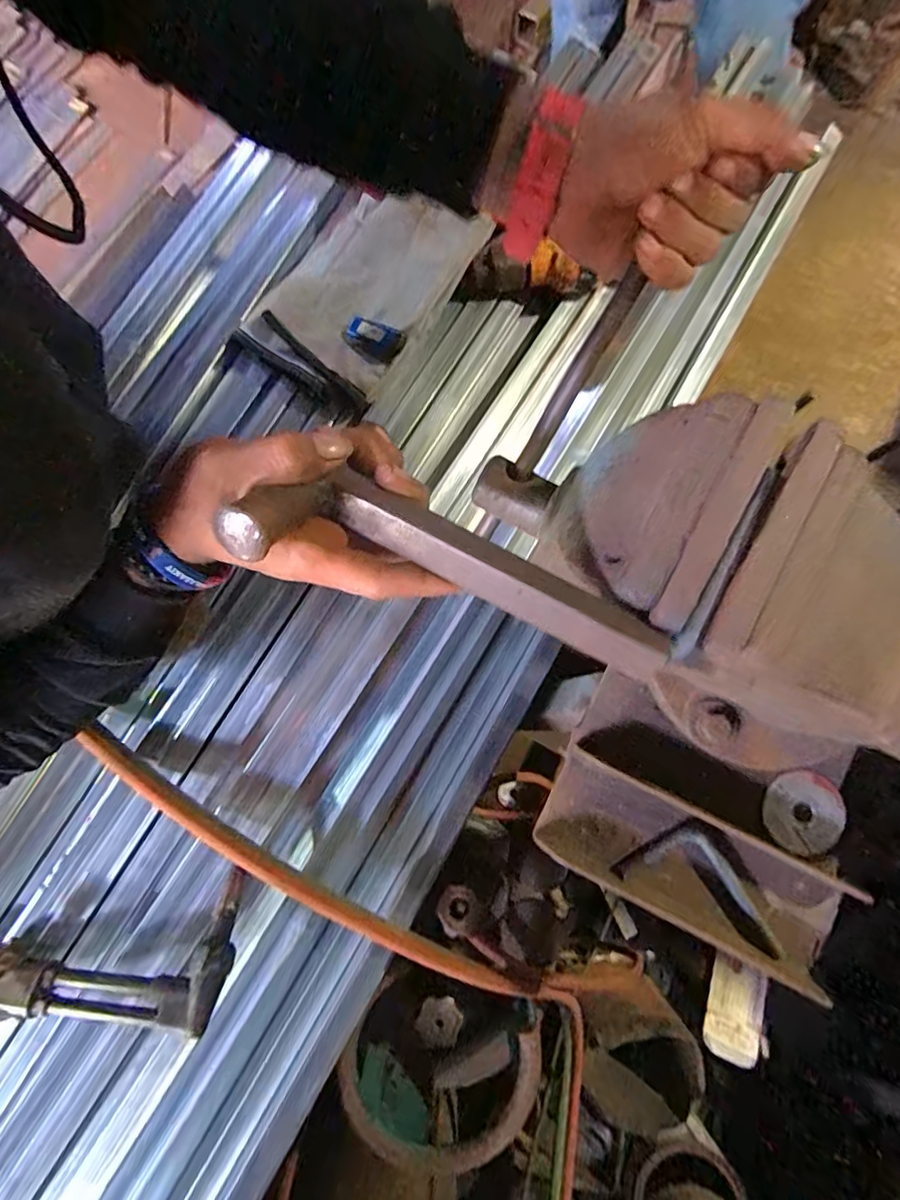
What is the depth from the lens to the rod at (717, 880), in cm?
41.0
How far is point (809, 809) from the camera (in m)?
0.418
